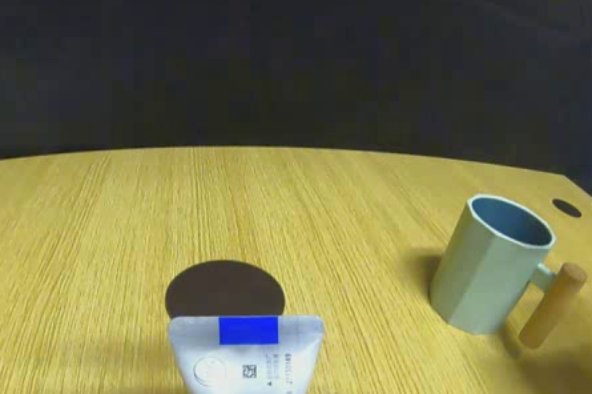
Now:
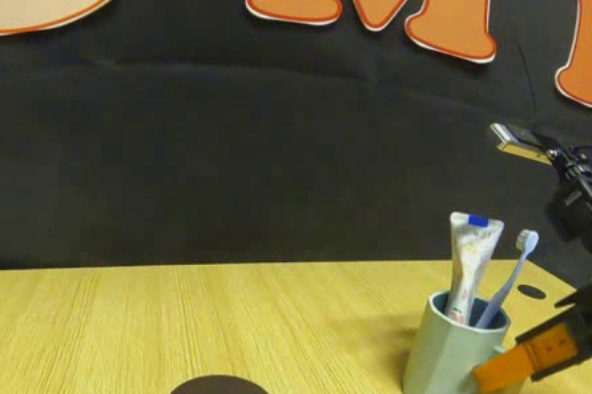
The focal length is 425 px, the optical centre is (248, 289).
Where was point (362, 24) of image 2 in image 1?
out of view
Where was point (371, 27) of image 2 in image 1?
out of view
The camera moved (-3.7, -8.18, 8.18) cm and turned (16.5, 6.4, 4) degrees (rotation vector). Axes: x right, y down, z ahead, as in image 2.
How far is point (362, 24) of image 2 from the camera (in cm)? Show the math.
Match in image 1: out of view, so can't triangulate
Depth ≈ 46.7 cm
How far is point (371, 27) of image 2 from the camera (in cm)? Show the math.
Match in image 1: out of view, so can't triangulate
Depth ≈ 47.0 cm
